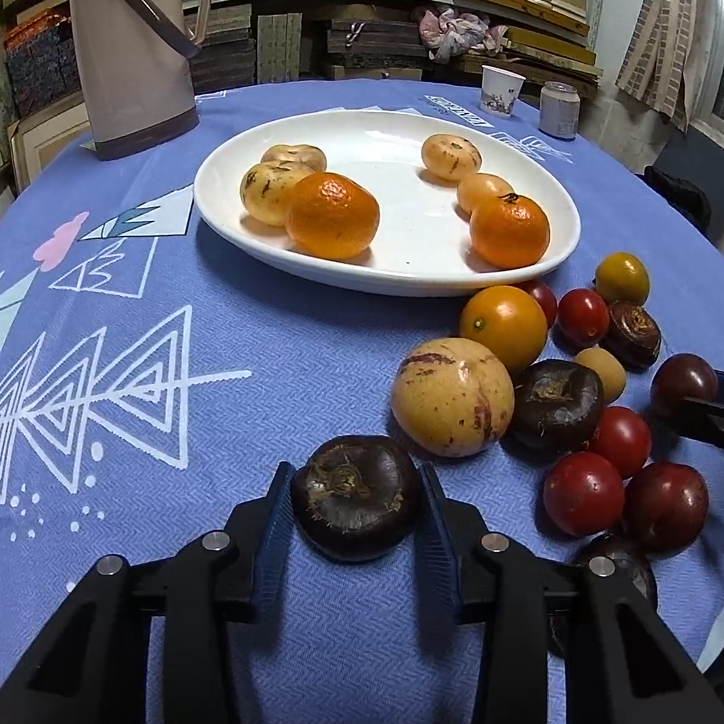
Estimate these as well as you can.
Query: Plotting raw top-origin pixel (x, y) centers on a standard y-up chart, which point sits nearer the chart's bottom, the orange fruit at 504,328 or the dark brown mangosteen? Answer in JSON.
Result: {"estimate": "the orange fruit"}
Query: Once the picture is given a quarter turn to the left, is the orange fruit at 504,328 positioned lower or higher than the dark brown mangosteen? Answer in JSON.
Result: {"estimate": "higher"}
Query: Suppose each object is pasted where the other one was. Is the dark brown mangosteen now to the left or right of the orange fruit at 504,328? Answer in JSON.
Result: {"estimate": "right"}
